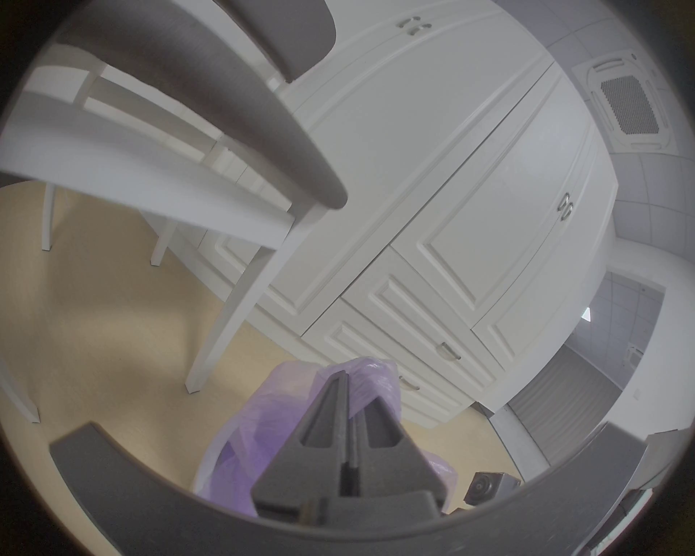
The range from the camera to the spot at column 424, row 222 is 43.8 cm.
The estimated depth of the spot at column 467, row 195 from the camera is 41.6 cm.
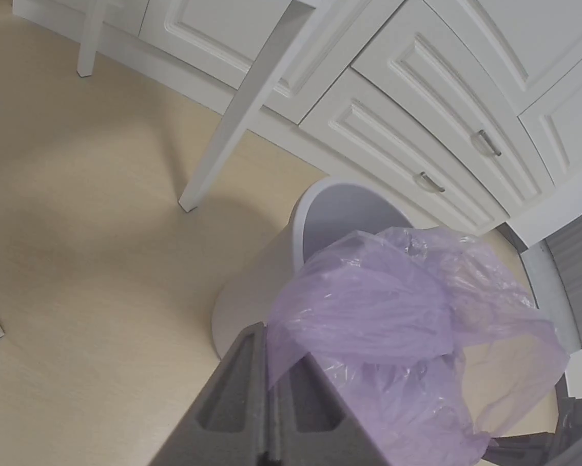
The range from the camera to the spot at column 396, row 160 is 64.1 cm.
The estimated depth of the spot at column 147, row 87 from the camera is 47.0 cm.
